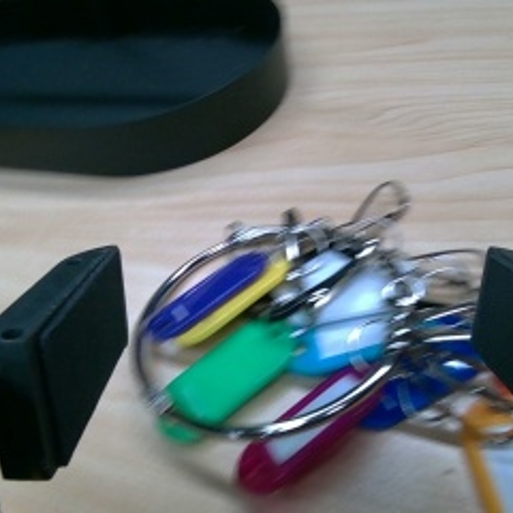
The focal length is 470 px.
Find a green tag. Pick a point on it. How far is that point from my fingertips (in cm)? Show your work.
Where the fingertips would meet: pixel (296, 283), depth ≈ 11.2 cm
Green tag: pixel (242, 364), depth ≈ 13.8 cm
Forward = object depth - fingertip depth = 13.8 - 11.2 = 2.6 cm
Right of the fingertips ≈ -1.4 cm
Down from the fingertips ≈ 2.6 cm
Distance = √(forward² + right² + down²) = √(2.6² + (-1.4)² + 2.6²) = 3.9 cm
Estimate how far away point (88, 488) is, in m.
0.130
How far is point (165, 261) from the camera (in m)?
0.181
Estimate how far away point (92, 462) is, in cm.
13.4
